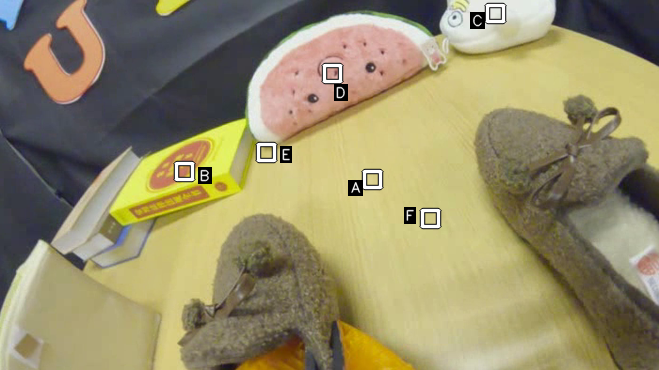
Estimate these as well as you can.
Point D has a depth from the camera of 39 centimeters.
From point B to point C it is 53 centimeters.
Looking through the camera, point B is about 43 centimeters away.
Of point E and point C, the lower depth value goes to point C.
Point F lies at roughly 22 centimeters from the camera.
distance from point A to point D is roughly 20 centimeters
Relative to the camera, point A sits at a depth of 29 centimeters.
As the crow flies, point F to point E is 32 centimeters.
